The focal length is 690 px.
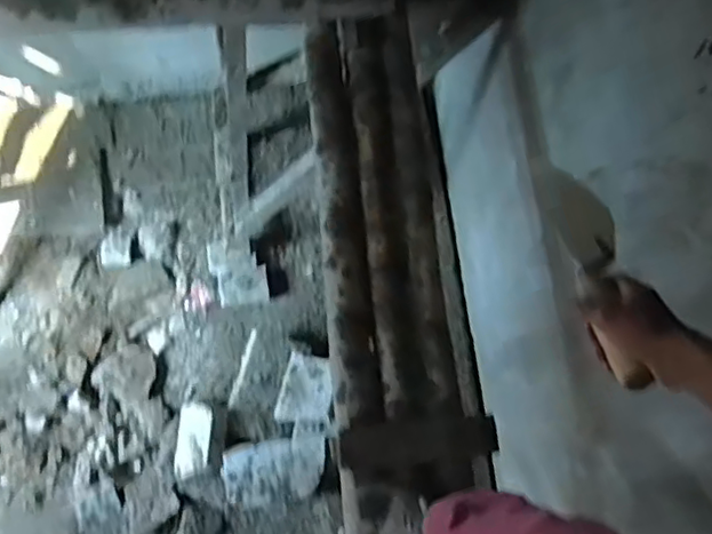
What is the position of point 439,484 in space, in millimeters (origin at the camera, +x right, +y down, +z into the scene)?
(165, 429, 1355)

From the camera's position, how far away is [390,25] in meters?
1.679

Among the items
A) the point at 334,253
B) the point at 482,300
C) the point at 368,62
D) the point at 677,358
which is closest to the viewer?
the point at 677,358

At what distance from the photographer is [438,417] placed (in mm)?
1416

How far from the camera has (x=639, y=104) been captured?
4.121ft

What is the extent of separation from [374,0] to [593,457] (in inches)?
47.42

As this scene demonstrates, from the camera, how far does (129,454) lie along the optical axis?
274.5 cm

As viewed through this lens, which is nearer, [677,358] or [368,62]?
[677,358]

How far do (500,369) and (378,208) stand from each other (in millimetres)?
1035

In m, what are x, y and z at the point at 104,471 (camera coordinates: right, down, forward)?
(-0.996, 0.811, 2.702)

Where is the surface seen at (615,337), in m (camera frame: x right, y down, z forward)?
(0.233, 0.064, 0.620)

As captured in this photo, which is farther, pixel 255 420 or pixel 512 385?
pixel 255 420

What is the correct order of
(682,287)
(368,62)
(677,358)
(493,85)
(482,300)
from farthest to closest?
(482,300) > (493,85) > (368,62) > (682,287) > (677,358)

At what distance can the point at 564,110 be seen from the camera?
1585 mm

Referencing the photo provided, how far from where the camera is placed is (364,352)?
1.451 m

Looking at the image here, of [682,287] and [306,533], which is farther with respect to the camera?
[306,533]

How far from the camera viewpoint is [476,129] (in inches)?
96.52

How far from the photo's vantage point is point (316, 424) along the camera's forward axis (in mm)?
2665

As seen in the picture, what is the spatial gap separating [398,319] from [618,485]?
1.925 feet

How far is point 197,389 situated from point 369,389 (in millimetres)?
1633

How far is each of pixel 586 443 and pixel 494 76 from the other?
1.132 metres

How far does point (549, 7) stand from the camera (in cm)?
160.9

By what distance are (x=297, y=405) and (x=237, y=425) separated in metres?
0.248
